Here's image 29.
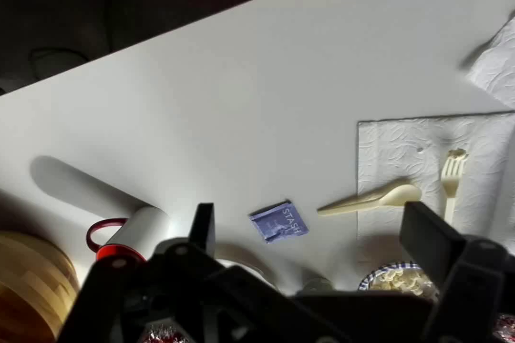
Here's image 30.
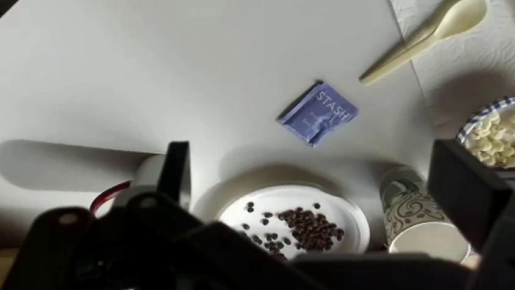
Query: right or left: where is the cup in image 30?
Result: right
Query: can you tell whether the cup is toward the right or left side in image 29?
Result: left
